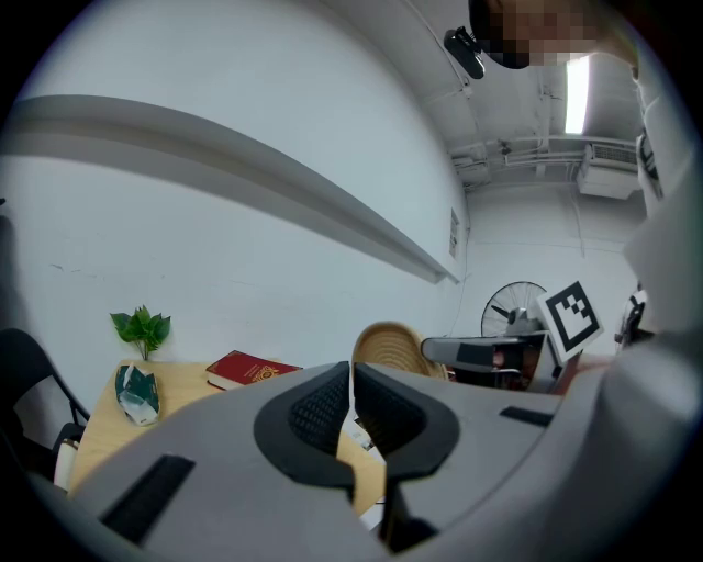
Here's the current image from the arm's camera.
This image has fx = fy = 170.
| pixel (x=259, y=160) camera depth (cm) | 47 |
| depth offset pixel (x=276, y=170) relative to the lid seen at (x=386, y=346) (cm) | 31 |
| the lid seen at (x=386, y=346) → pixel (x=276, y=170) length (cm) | 69 |
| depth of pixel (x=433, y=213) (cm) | 131 |
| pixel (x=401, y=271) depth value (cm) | 131 |
